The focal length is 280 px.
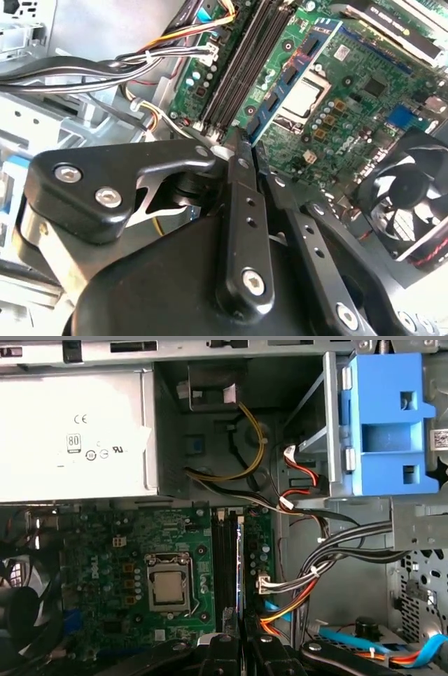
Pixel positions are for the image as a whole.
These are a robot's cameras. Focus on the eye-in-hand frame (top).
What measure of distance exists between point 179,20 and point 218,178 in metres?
0.16

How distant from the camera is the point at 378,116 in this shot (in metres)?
0.31

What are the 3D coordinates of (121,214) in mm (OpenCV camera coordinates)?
(-26, 13, 71)

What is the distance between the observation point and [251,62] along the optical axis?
0.28 metres

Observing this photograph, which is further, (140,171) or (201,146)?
(201,146)

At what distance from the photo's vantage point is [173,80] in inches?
11.72

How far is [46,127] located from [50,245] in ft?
0.37

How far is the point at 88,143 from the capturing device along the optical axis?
0.21 meters

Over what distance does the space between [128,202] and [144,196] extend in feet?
0.07

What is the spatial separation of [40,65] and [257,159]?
15.5cm

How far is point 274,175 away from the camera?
0.14 meters

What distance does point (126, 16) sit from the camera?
0.901ft

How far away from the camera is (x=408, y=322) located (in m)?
0.08

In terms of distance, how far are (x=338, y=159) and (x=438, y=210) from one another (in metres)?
0.14

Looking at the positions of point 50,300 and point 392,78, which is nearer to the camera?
point 392,78

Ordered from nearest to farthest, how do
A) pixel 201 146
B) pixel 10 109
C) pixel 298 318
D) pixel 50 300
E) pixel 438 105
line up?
pixel 298 318
pixel 201 146
pixel 10 109
pixel 438 105
pixel 50 300

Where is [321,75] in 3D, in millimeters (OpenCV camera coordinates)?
(101, -93, 282)

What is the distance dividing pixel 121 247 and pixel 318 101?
269 millimetres

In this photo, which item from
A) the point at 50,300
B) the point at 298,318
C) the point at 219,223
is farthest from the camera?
the point at 50,300

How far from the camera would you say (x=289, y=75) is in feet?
0.52

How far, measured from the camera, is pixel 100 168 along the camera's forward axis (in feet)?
0.27

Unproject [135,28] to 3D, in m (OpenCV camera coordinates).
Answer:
(-0.089, -0.139, 0.280)

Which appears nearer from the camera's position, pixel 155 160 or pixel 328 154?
pixel 155 160
